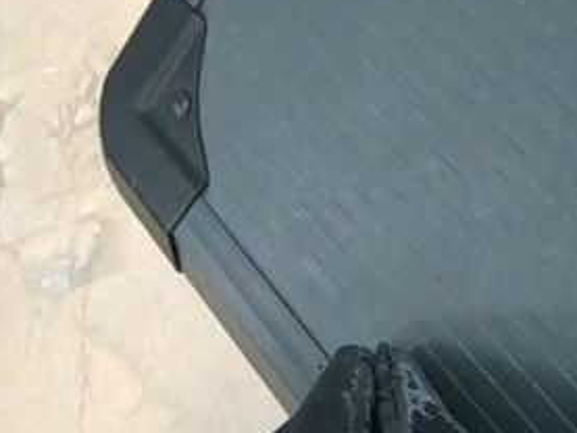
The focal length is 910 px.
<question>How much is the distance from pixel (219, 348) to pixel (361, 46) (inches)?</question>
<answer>About 6.7 inches</answer>
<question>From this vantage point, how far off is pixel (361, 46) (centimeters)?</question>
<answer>About 16.2 centimeters</answer>
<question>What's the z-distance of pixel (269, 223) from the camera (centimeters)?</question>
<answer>About 17.1 centimeters</answer>
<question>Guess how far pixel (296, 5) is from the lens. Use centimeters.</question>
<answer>About 17.1 centimeters</answer>
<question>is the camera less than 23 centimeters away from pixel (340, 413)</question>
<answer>Yes</answer>
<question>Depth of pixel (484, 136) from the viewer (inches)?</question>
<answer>About 5.8 inches</answer>
